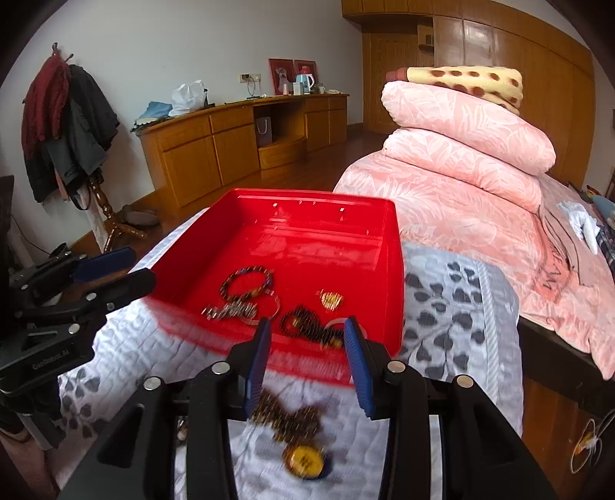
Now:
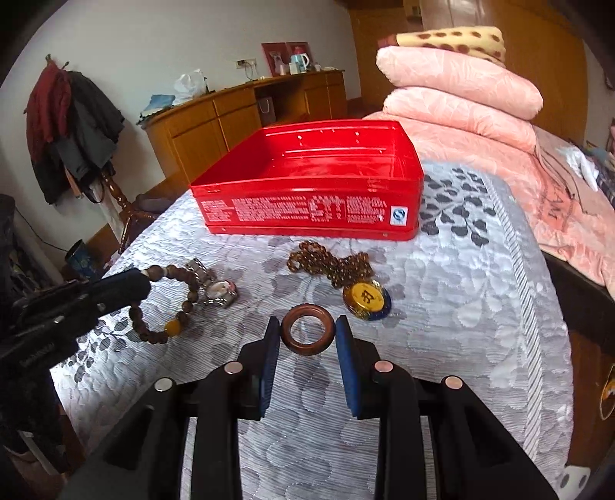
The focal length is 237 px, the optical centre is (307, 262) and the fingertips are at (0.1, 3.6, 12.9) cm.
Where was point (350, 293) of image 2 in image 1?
[290, 456]
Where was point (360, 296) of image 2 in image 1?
[299, 460]
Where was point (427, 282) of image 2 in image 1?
[375, 447]
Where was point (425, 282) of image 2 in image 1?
[373, 447]
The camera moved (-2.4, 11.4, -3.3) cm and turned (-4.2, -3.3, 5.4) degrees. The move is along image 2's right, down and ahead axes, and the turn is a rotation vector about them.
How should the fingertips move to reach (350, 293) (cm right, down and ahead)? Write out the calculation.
Match in image 1: (290, 456)
Lens distortion: too large to triangulate
Depth by eye ≈ 17.8 cm
Right of the camera = (x - centre x) × depth / focal length = (350 - 307) × 17.8 / 237 = 3.2 cm
Down from the camera = (y - centre y) × depth / focal length = (293 - 262) × 17.8 / 237 = 2.3 cm
From the fingertips = (right, down, depth) - fingertips = (3.2, 2.3, 17.8) - (0.1, 3.6, 12.9) = (3.1, -1.3, 4.9) cm
If I closed now, would that point be between the fingertips? no
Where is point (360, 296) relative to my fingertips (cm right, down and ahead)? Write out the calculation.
Match in image 1: (299, 460)
Lens distortion: too large to triangulate
Depth by eye ≈ 17.5 cm
Right of the camera = (x - centre x) × depth / focal length = (360 - 307) × 17.5 / 237 = 3.9 cm
Down from the camera = (y - centre y) × depth / focal length = (296 - 262) × 17.5 / 237 = 2.5 cm
From the fingertips = (right, down, depth) - fingertips = (3.9, 2.5, 17.5) - (0.1, 3.6, 12.9) = (3.8, -1.1, 4.6) cm
If I closed now, would that point be between the fingertips? no
